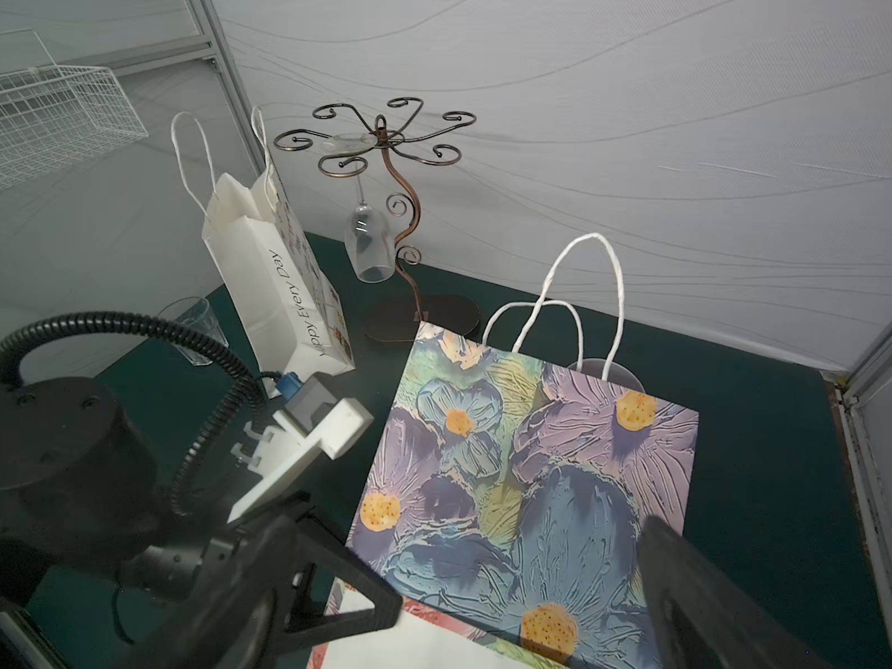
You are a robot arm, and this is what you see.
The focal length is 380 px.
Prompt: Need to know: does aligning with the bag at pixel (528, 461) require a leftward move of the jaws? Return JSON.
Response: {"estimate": false}

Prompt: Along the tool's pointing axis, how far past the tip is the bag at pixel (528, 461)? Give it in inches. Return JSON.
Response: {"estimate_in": 4.8}

